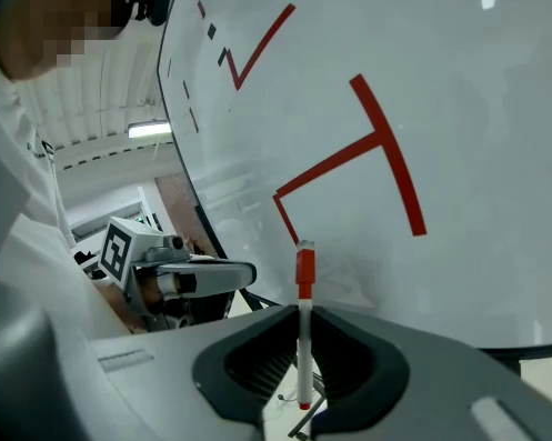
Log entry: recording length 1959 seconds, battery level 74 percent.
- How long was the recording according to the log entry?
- 1959 seconds
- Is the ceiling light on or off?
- On
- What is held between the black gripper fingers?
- A red and white marker
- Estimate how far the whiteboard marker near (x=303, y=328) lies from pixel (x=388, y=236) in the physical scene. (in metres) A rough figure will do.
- 0.10 meters
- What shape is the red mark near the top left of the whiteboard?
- It is shaped like a check mark.
